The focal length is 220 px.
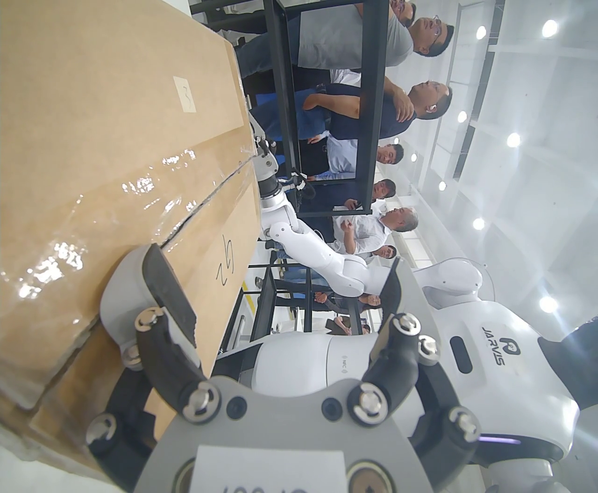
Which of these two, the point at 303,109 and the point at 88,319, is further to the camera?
the point at 303,109

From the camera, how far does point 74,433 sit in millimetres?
68

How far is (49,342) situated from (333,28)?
1562mm

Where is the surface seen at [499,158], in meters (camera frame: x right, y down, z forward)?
(3.828, -1.640, 3.760)

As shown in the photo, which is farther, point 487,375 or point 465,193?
point 465,193

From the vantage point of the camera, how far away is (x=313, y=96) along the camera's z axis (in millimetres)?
1140

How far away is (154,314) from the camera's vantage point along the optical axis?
7.8 cm

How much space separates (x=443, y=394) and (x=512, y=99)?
218.79 inches

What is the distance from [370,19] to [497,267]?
5.129m

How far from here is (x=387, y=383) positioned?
62mm

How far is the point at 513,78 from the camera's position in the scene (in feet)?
10.654

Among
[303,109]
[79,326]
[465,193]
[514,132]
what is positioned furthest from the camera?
[465,193]

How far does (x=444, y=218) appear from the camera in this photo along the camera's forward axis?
5.063 metres

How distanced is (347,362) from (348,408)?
0.503 metres

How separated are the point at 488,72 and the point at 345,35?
15.738ft

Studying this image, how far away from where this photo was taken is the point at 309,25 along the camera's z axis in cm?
108.7

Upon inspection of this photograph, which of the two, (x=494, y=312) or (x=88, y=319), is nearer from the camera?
(x=88, y=319)

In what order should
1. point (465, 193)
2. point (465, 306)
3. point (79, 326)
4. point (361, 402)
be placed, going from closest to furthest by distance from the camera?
point (361, 402) < point (79, 326) < point (465, 306) < point (465, 193)

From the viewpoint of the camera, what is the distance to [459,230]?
15.562 feet

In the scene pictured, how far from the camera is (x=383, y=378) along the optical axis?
0.064 metres

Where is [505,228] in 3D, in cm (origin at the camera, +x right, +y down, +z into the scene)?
(401.1, -39.1, 386.6)

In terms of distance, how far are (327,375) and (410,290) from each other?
1.536 feet

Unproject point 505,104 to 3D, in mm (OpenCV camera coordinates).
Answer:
(3769, -2499, 3486)
